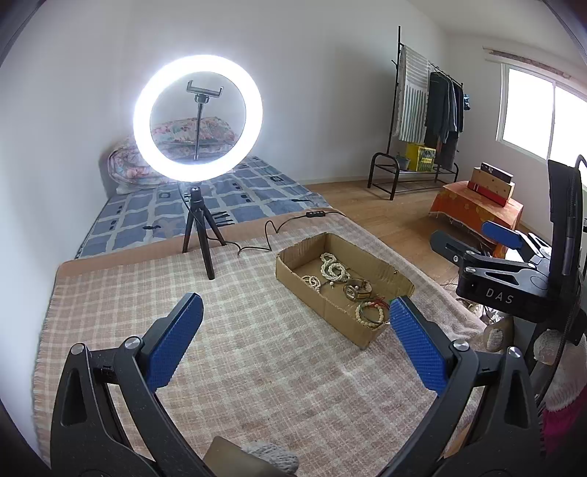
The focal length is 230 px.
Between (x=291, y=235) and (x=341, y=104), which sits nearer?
(x=291, y=235)

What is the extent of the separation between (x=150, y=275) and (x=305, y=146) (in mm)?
1714

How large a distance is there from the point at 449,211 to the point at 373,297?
1487mm

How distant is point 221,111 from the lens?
4.653ft

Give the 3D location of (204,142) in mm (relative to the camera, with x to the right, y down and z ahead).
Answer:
(-458, -457, 1030)

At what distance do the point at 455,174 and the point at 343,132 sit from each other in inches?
74.46

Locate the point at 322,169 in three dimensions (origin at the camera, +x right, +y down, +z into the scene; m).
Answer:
(0.265, -0.585, 2.077)

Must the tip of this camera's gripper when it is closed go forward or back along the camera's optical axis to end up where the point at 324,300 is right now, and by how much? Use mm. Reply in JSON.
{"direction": "forward", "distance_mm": 245}

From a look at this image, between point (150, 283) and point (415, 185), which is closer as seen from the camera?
point (150, 283)

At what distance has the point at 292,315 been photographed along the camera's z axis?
0.409m

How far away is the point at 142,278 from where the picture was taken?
0.445 m

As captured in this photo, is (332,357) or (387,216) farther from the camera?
(387,216)

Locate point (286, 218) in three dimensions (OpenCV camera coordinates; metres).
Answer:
(-0.026, -0.044, 0.748)

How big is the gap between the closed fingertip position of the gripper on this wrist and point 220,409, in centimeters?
26.7

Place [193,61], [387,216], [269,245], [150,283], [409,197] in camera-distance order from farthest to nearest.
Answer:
1. [409,197]
2. [387,216]
3. [269,245]
4. [150,283]
5. [193,61]

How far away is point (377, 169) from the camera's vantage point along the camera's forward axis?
2308 mm

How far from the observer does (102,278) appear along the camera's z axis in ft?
1.356

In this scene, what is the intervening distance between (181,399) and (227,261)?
0.351m

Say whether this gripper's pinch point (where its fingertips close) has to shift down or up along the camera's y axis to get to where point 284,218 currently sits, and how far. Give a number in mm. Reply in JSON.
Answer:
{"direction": "up", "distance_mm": 78}

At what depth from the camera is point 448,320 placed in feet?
1.268

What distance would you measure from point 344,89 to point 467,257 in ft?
6.898

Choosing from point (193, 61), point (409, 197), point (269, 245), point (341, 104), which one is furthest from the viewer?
point (409, 197)

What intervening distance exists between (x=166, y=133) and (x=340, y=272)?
1036 millimetres

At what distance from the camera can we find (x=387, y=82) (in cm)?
186.6

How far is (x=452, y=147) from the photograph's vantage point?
6.491 ft

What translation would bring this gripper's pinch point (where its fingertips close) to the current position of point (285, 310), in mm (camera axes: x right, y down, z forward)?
(-17, 118, 288)

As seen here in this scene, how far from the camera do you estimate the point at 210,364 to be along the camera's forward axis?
0.302 metres
